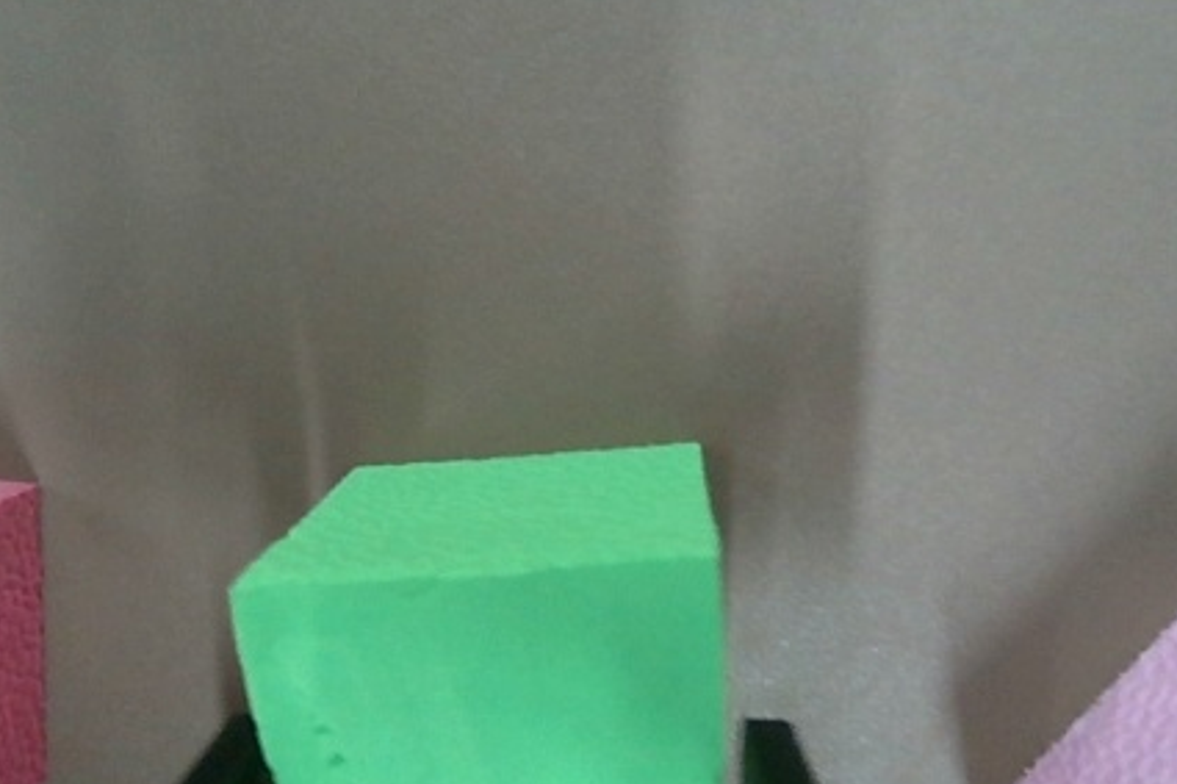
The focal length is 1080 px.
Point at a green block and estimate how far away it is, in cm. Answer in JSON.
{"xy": [477, 641], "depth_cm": 12.4}
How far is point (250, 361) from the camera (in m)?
0.187
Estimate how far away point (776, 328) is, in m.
0.179
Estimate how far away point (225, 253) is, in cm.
18.4
